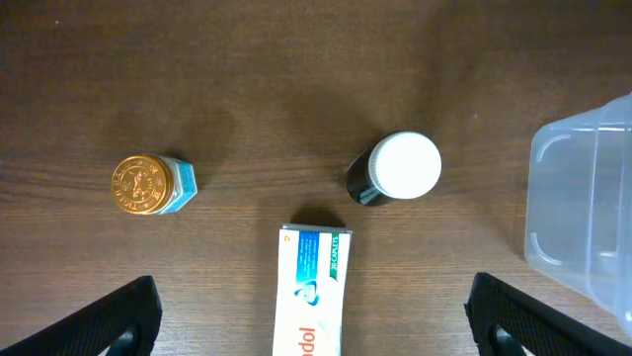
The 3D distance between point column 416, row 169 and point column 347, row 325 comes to 17 cm.
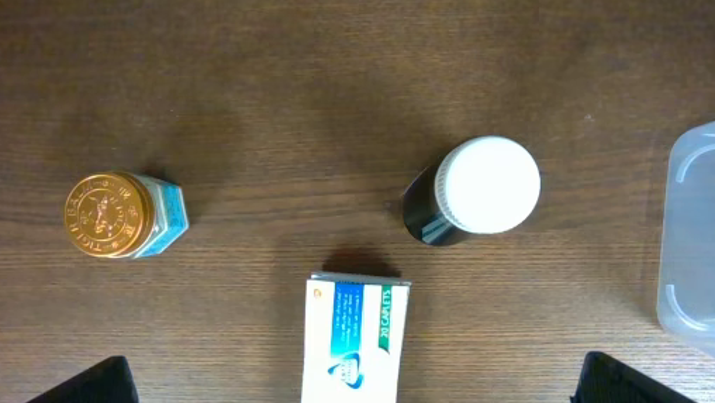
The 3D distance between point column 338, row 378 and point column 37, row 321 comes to 18 cm.
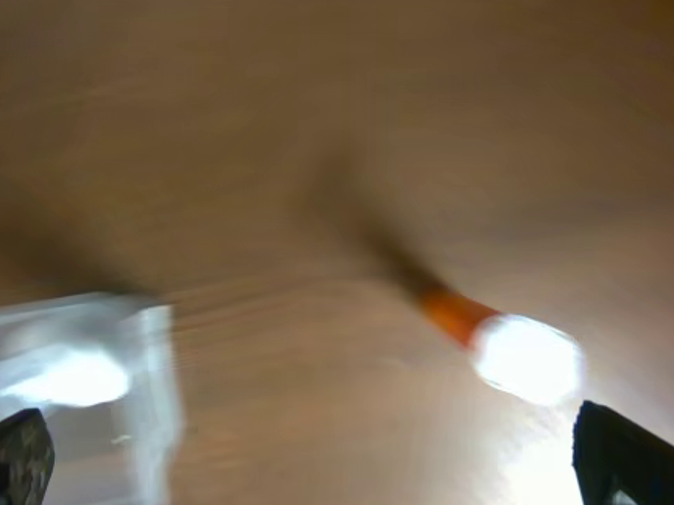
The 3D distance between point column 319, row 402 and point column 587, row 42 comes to 31 cm.
